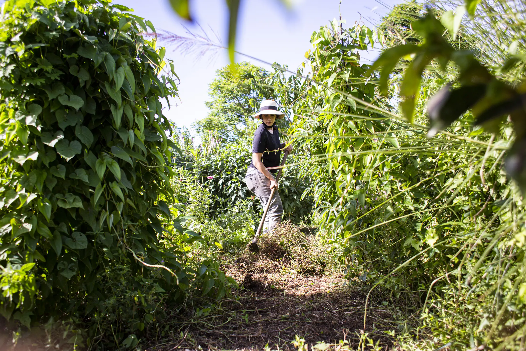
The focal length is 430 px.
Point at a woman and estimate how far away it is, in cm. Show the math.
Position in the image: (264, 162)
Endpoints: (255, 250), (267, 100)
Apparent size = √((267 − 255)² + (250 − 100)²) = 150 px
Actual size ≈ 172.0 cm
Depth = focal length × actual size ÷ apparent size = 430 × 172.0 ÷ 150 = 493.1 cm
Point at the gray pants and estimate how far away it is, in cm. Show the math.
Position in the image: (263, 197)
Endpoints: (252, 168), (276, 223)
Apparent size = √((276 − 252)² + (223 − 168)²) = 60 px
Actual size ≈ 68.9 cm
Depth = focal length × actual size ÷ apparent size = 430 × 68.9 ÷ 60 = 493.8 cm
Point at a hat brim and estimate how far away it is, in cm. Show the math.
Position in the image: (270, 112)
Endpoints: (252, 114), (284, 114)
Apparent size = 284 − 252 = 32 px
Actual size ≈ 36.1 cm
Depth = focal length × actual size ÷ apparent size = 430 × 36.1 ÷ 32 = 485.1 cm
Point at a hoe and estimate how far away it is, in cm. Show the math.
Position in the image: (258, 233)
Endpoints: (251, 251), (286, 150)
Apparent size = √((286 − 251)² + (251 − 150)²) = 107 px
Actual size ≈ 104.8 cm
Depth = focal length × actual size ÷ apparent size = 430 × 104.8 ÷ 107 = 421.2 cm
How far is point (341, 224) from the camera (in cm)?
335.5
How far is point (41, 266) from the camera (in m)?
2.534
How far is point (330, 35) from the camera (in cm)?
335.7
